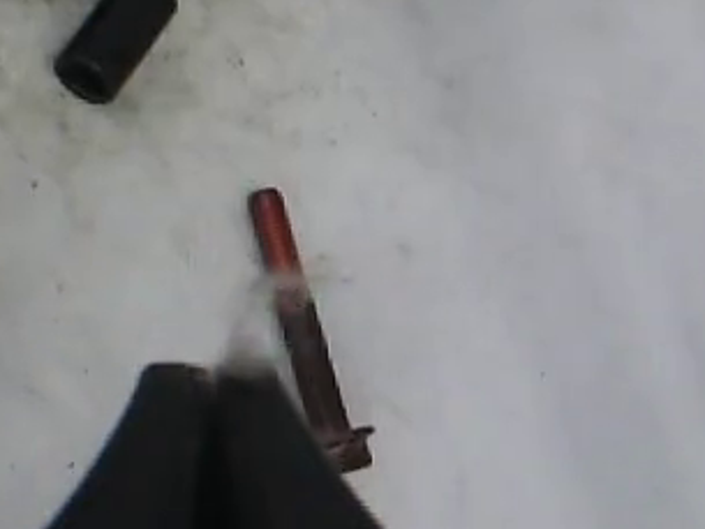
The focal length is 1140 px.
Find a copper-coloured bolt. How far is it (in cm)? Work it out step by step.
Pixel: (347, 444)
Endpoints: (251, 195), (355, 467)
Size in pixels = sqrt((355 - 251)^2 + (467 - 195)^2) = 291 px
True size ≈ 7.3 cm
Distance from the camera = focal length * true size / size in pixels = 1140 * 7.3 / 291 = 28.6 cm
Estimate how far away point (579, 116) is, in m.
0.369
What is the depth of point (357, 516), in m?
0.086
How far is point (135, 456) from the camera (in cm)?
9.4
